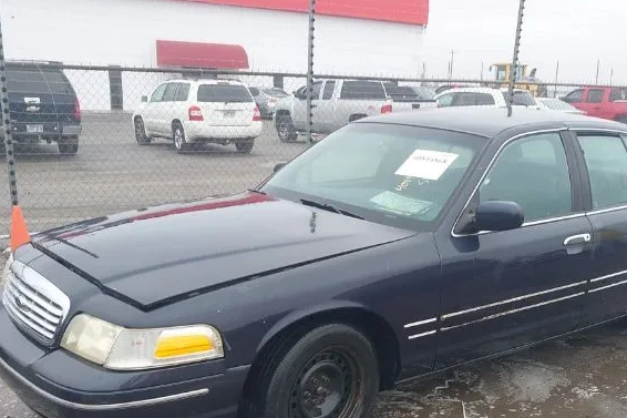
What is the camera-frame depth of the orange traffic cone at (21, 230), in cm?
564.1
